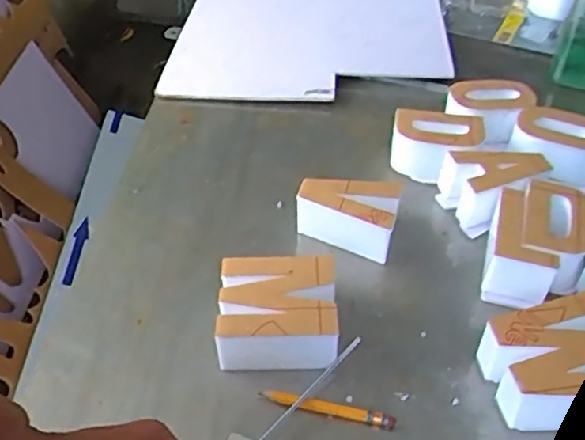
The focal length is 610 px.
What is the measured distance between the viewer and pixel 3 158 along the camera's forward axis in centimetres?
144.3

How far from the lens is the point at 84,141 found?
69.24 inches

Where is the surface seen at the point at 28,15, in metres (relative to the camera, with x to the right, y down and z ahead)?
(-0.720, -0.558, 1.669)

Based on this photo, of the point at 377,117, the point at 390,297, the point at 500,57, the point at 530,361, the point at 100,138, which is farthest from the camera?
the point at 100,138

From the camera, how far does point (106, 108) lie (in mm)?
1914

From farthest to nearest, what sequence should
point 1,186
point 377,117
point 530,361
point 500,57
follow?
point 1,186, point 500,57, point 377,117, point 530,361

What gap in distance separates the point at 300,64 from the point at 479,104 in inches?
26.75

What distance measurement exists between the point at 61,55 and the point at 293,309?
1.71 meters

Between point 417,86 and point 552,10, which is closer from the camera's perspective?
point 417,86

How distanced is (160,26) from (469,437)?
2.14 metres

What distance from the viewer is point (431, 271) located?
520 millimetres

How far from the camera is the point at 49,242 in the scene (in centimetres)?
147.4

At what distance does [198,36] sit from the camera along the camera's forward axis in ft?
4.73

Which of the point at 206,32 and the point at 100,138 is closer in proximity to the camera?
the point at 206,32

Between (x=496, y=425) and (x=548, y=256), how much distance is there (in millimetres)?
131

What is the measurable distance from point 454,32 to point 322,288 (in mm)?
538

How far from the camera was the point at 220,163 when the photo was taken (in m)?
0.60

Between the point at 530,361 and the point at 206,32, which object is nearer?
the point at 530,361

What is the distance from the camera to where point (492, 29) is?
0.84 meters

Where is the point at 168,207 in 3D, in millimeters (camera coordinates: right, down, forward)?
(-114, -11, 561)

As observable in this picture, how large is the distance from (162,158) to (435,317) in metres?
0.31

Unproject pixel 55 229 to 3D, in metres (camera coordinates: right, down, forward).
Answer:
(-0.586, 0.023, 1.514)

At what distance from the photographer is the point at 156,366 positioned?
1.452ft
